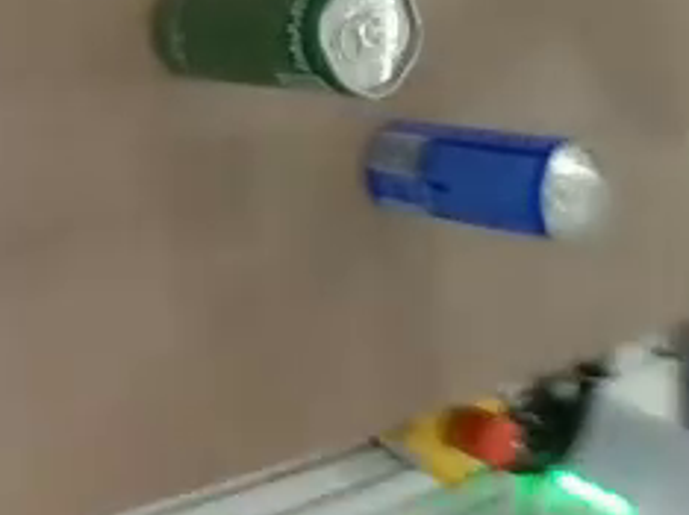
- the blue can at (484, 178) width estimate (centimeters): 5.1
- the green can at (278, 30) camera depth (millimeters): 429
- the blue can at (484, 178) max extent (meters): 0.142
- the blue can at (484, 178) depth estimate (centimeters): 55.5
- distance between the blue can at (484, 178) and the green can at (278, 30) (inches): 6.5
